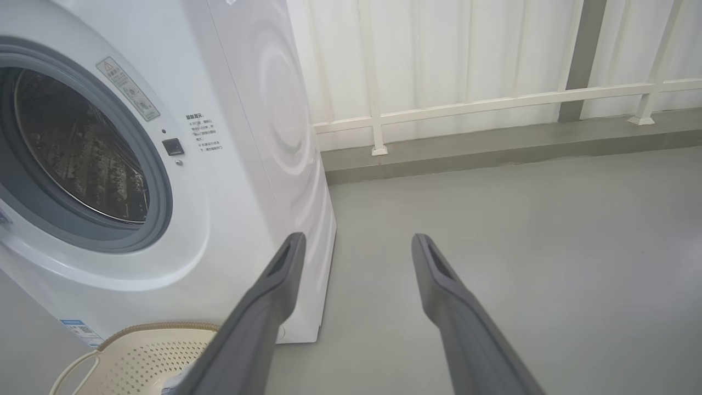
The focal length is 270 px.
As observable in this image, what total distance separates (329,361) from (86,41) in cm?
62.9

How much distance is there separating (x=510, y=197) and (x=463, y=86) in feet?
1.85

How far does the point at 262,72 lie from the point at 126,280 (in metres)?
0.47

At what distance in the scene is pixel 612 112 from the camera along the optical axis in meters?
1.22

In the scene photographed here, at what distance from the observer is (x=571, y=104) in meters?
1.23

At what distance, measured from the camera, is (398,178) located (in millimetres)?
1228

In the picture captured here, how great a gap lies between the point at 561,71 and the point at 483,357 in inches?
59.32

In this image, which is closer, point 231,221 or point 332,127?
point 231,221

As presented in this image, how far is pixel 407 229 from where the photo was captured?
2.935ft

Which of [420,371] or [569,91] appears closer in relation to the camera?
[420,371]

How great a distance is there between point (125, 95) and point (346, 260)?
0.62m

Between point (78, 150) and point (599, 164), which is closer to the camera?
point (78, 150)

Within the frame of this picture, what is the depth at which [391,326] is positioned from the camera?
23.91 inches

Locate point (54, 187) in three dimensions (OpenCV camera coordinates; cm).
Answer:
(-56.5, -5.9, 49.7)

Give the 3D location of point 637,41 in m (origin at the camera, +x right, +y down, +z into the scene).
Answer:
(1.154, -0.702, 0.973)

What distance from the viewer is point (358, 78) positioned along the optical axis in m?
1.20

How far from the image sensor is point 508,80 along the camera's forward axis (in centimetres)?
114.4

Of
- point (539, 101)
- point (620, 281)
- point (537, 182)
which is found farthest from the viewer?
point (539, 101)

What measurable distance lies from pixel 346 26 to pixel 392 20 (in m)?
0.19

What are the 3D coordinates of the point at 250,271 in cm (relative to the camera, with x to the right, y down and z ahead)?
(-16.6, 9.2, 46.1)

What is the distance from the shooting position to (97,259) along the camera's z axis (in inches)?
19.54

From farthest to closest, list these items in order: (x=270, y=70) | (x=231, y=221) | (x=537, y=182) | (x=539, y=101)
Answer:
(x=539, y=101)
(x=537, y=182)
(x=270, y=70)
(x=231, y=221)

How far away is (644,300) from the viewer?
1.781ft
